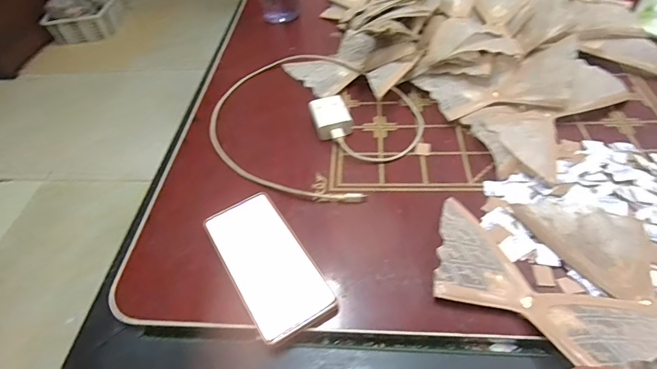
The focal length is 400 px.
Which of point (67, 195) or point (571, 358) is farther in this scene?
point (67, 195)

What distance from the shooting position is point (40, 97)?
2040 mm

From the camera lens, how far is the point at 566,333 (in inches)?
13.19

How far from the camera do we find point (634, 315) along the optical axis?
334mm

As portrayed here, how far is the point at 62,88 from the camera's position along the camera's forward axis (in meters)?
2.10

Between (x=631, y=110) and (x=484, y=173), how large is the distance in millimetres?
246

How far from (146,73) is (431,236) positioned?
7.557 feet

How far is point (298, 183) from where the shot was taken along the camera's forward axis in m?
0.50

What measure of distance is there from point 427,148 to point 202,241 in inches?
11.80

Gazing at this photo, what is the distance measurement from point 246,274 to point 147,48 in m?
2.42

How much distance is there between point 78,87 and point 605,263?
2.44m

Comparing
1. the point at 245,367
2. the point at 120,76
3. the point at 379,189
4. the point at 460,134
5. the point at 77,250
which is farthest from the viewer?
the point at 120,76

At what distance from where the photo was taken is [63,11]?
2.25m

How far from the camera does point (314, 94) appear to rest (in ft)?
1.99

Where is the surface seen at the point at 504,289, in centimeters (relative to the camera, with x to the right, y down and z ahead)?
(16.5, 9.9, 37.6)

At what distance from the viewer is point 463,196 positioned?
460 millimetres

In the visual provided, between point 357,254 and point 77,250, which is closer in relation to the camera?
point 357,254

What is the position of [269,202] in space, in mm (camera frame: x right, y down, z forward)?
(-68, 21, 459)

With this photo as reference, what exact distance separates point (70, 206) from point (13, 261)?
11.25 inches

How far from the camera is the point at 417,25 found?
60.1 centimetres

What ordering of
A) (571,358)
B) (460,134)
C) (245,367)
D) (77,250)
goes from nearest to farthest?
(571,358), (245,367), (460,134), (77,250)

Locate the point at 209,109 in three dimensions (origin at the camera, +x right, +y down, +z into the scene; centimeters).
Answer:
(-18.1, -11.5, 60.8)
